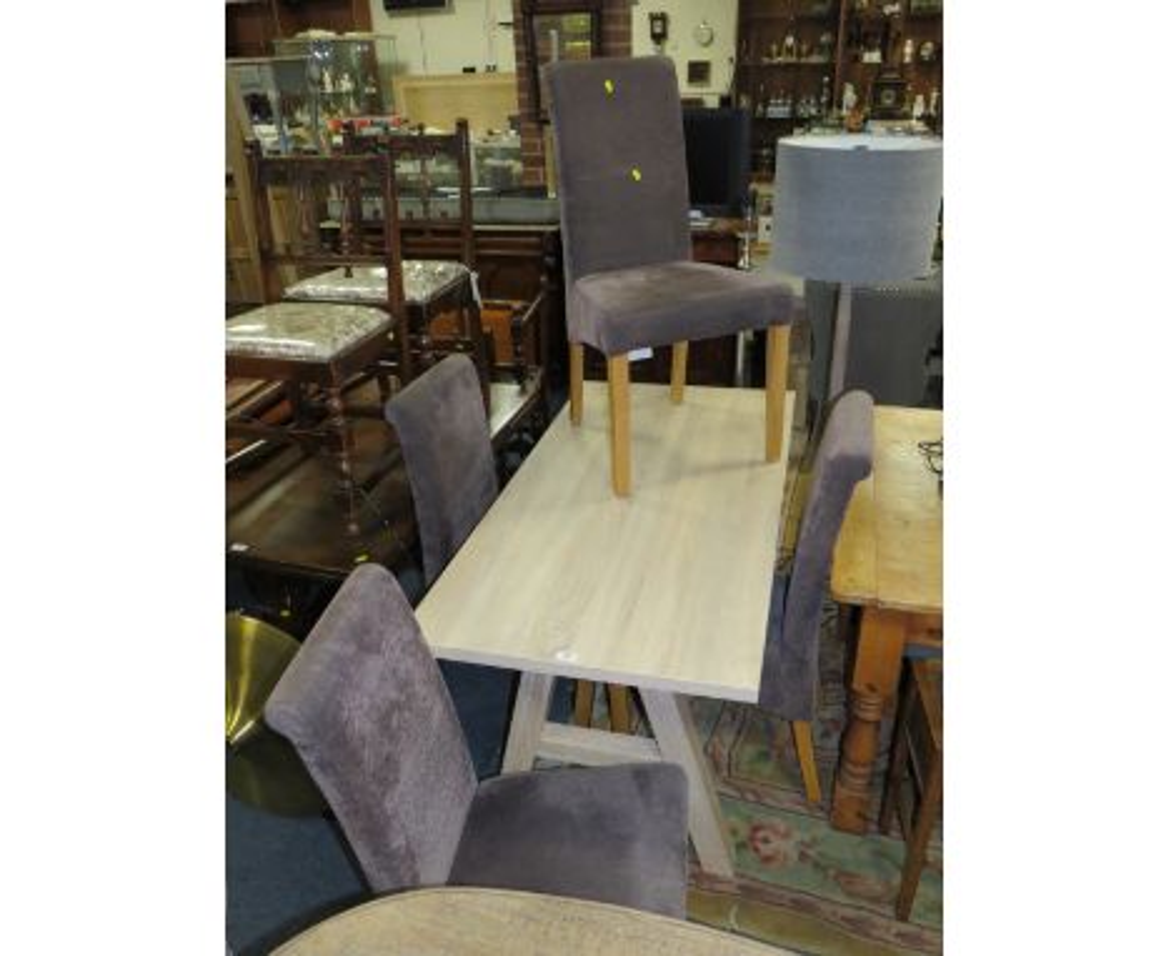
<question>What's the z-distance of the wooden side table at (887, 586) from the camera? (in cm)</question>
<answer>~207cm</answer>
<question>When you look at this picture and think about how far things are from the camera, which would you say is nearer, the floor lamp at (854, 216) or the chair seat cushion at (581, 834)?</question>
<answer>the chair seat cushion</answer>
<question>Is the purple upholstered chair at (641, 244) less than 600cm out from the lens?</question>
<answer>yes</answer>
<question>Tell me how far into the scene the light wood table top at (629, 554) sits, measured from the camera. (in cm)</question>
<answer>~223cm</answer>
